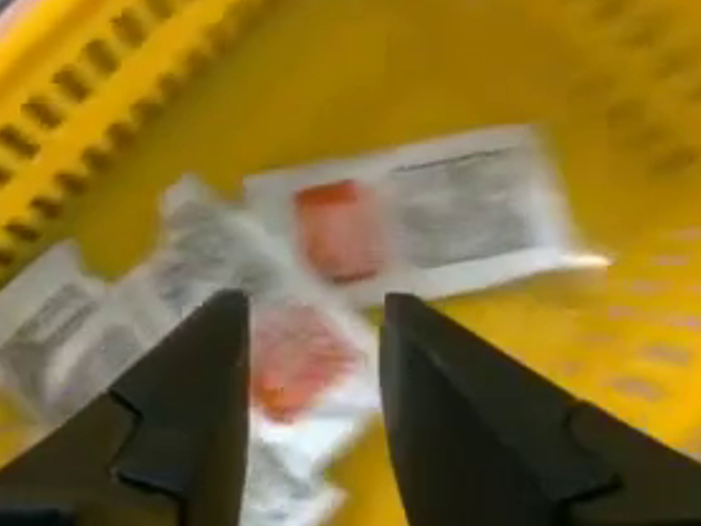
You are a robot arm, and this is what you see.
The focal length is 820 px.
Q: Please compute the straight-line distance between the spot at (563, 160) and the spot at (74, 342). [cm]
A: Looks like 10.6 cm.
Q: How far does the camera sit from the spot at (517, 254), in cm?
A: 17.0 cm, roughly.
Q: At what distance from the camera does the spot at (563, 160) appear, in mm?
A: Approximately 175 mm.
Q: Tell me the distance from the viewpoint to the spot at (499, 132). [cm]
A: 17.3 cm from the camera.
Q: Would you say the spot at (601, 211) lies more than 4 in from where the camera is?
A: yep
